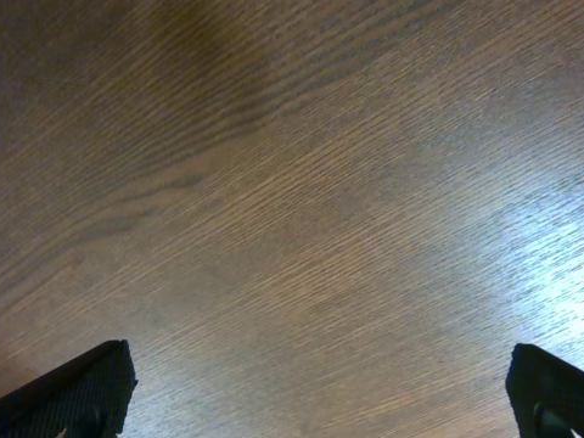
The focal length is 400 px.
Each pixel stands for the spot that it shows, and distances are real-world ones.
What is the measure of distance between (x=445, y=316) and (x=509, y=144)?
0.104 metres

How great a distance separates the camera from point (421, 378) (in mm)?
244

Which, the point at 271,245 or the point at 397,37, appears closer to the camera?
the point at 397,37

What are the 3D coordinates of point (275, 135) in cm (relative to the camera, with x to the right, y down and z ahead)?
(-0.8, -4.4, 21.0)

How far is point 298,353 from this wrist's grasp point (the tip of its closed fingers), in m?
0.166

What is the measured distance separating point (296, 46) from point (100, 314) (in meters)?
0.208

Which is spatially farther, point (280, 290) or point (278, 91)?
point (280, 290)

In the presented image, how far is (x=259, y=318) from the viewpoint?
0.814ft

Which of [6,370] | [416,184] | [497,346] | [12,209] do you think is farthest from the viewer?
[6,370]

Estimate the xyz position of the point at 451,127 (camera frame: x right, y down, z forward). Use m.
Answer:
(0.081, -0.047, 0.195)

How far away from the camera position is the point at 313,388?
0.850 ft

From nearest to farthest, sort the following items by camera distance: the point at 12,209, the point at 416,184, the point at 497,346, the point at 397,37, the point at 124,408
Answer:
the point at 124,408 → the point at 397,37 → the point at 416,184 → the point at 497,346 → the point at 12,209

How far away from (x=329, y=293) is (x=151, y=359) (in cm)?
13.2

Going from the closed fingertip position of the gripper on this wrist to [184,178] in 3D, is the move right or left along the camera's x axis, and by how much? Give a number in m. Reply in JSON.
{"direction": "left", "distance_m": 0.066}

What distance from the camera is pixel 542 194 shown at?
0.649 ft

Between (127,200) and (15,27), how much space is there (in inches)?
4.11

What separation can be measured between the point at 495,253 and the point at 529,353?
0.143 m

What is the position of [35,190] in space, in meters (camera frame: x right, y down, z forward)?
(-0.152, -0.017, 0.244)

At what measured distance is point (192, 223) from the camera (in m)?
0.234

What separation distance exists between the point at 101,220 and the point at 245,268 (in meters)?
0.091

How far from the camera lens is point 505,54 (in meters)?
0.181

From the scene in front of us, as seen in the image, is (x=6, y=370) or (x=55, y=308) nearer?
(x=55, y=308)

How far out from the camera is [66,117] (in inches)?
8.89

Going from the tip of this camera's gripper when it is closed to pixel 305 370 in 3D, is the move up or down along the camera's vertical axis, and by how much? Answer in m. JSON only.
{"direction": "down", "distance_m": 0.064}

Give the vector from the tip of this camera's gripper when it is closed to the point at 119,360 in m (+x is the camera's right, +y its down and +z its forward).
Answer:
(-0.045, -0.002, -0.002)

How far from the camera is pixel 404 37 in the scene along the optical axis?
0.185 meters

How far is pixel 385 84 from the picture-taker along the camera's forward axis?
19.3cm
